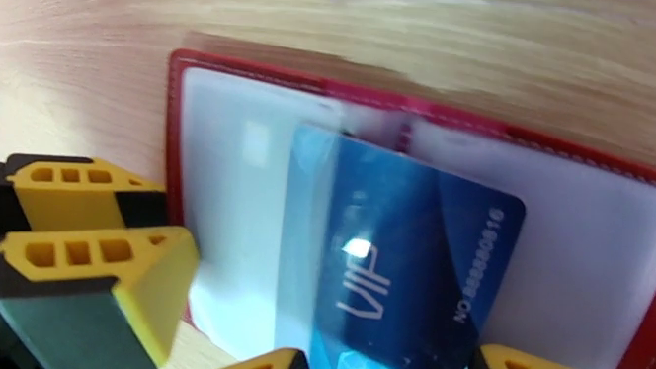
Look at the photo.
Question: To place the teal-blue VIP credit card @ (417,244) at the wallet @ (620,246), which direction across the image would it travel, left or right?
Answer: right

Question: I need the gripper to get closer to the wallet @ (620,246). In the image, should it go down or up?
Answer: up

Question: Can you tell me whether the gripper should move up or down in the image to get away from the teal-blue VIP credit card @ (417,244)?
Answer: down

